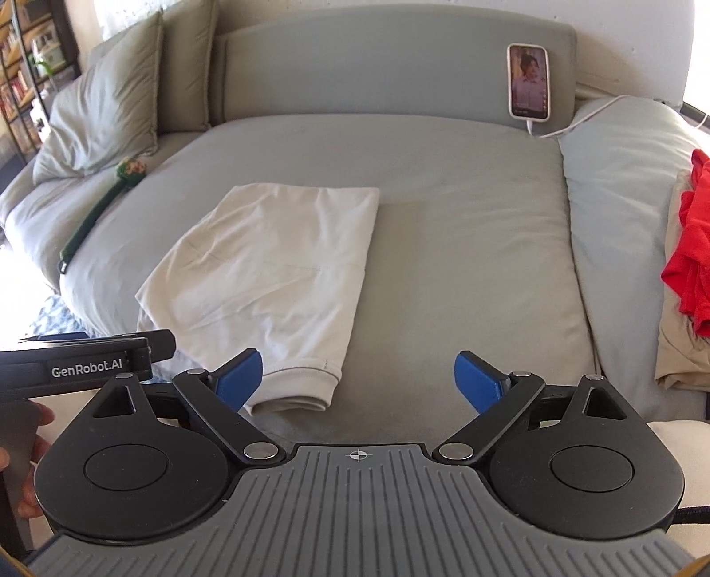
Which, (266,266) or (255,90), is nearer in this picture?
(266,266)

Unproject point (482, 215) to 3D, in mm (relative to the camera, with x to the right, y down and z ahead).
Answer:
(132, -75, 344)

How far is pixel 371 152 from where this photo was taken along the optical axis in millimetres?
482

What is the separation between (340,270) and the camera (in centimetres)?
29.2

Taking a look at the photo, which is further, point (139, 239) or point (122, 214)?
point (122, 214)

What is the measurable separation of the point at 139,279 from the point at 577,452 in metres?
0.41

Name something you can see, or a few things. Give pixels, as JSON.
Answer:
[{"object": "bookshelf", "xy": [22, 66]}]

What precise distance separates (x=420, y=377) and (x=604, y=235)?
0.27 m

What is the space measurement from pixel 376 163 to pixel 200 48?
25.88 inches

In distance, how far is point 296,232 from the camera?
0.33 metres

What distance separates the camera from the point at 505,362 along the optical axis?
0.21 meters

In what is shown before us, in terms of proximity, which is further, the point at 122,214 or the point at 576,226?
the point at 122,214

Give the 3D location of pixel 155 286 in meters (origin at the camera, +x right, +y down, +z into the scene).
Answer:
(-0.200, 0.004, 0.274)

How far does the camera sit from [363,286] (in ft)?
0.93

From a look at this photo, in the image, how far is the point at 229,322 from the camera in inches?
10.24

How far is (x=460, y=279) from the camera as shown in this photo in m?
0.28

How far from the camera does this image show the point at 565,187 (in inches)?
16.47

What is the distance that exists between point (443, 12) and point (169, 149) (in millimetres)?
702
